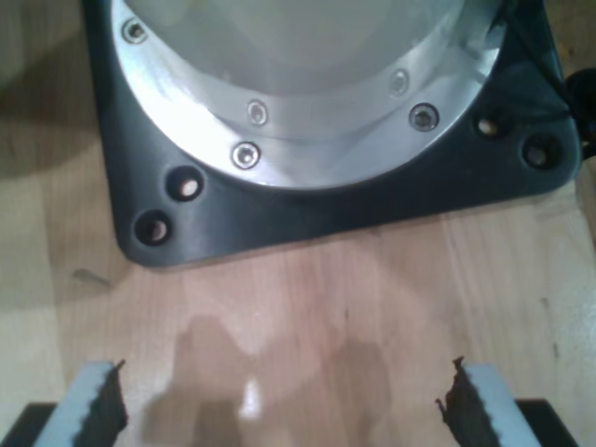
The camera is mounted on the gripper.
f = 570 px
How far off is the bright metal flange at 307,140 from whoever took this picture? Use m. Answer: 0.167m.
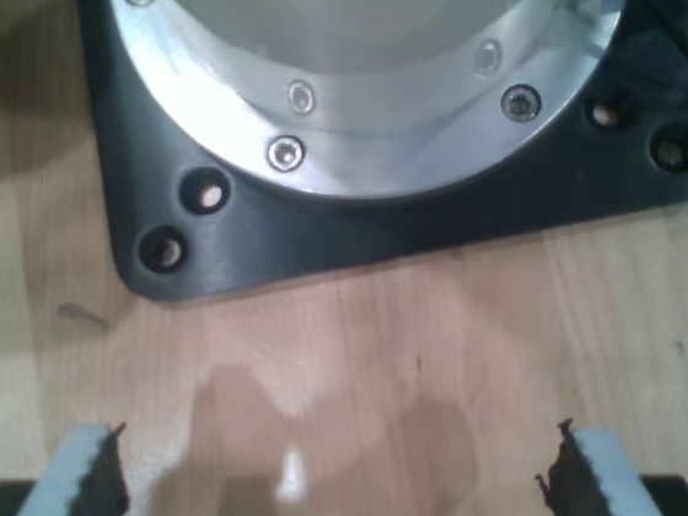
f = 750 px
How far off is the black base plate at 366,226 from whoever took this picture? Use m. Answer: 0.176m.
